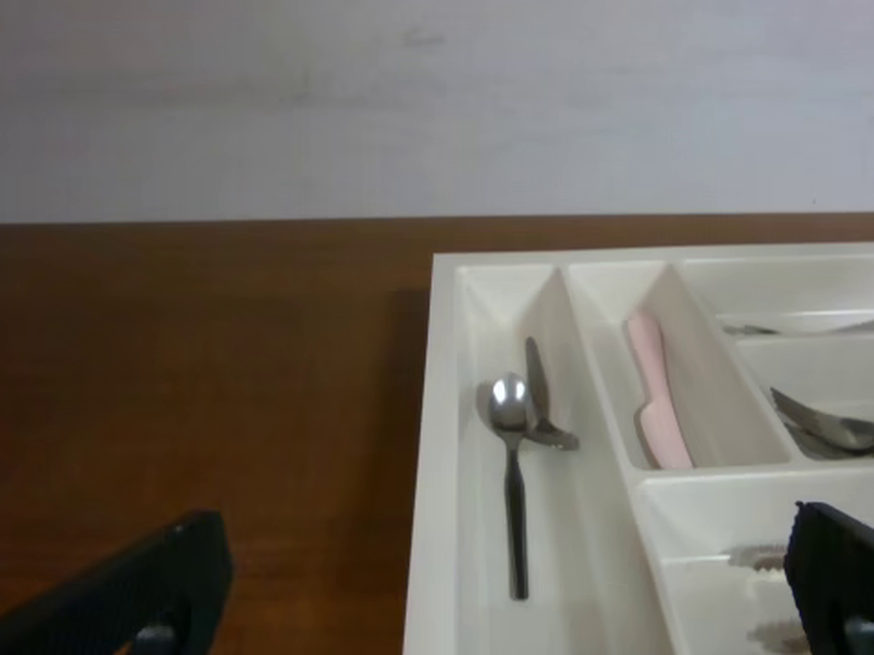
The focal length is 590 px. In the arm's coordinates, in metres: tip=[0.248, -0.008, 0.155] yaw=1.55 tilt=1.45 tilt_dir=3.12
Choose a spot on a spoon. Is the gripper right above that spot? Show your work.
Spoon: at (508, 406)
Going straight down, the gripper lands: below the picture
Error right in the picture ≈ 0.001 m
Error up in the picture ≈ 0.196 m
Picture right, in the arm's axes = (cos(yaw), sin(yaw)) = (cos(1.55), sin(1.55)) = (0.021, 1.000)
Picture up, in the arm's axes = (-sin(yaw), cos(yaw)) = (-1.000, 0.021)
Move = error right * picture right + error up * picture up = 0.001 * (0.021, 1.000) + 0.196 * (-1.000, 0.021) = (-0.196, 0.005) m
New position = tip + move = (0.248, -0.008) + (-0.196, 0.005) = (0.052, -0.003) m
Distance to move = sqrt((-0.196)^2 + 0.005^2) = 0.196 m
Lined up (within 0.02 m)? 0.196 >= 0.02, so no
